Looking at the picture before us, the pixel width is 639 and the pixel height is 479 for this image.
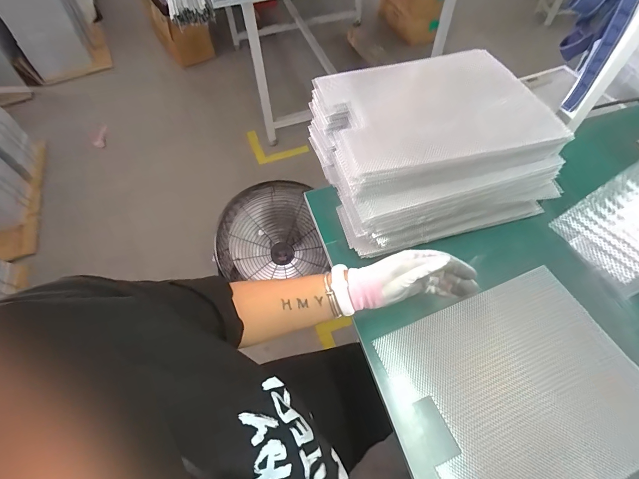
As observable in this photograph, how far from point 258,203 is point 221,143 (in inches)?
38.54

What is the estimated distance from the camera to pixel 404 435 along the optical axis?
46.0 cm

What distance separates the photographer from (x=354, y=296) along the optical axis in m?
0.446

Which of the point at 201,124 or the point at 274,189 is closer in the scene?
the point at 274,189

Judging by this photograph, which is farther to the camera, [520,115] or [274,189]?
[274,189]

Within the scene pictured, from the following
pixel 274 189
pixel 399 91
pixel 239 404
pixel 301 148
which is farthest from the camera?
pixel 301 148

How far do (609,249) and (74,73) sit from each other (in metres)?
2.881

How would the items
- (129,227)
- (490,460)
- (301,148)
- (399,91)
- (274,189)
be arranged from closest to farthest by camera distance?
(490,460) < (399,91) < (274,189) < (301,148) < (129,227)

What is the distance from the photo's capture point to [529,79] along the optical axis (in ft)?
3.087

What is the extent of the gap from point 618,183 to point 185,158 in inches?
77.20

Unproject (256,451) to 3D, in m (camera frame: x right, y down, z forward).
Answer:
(-0.050, 0.168, 0.270)

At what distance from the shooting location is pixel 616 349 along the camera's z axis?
49.5 centimetres

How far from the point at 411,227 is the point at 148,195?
186.4 centimetres

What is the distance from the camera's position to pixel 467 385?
50.7 centimetres

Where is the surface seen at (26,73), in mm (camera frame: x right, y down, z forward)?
(-1754, -995, 2031)

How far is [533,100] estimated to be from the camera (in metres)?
0.548

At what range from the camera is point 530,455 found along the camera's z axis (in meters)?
0.450

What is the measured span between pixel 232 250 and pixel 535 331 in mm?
845

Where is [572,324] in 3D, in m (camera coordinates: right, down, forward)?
(0.395, 0.132, 0.529)

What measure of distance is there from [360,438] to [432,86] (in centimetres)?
69.4

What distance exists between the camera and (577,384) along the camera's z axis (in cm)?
49.6

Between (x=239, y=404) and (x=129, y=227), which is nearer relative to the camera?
(x=239, y=404)

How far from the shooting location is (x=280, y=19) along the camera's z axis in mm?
2458
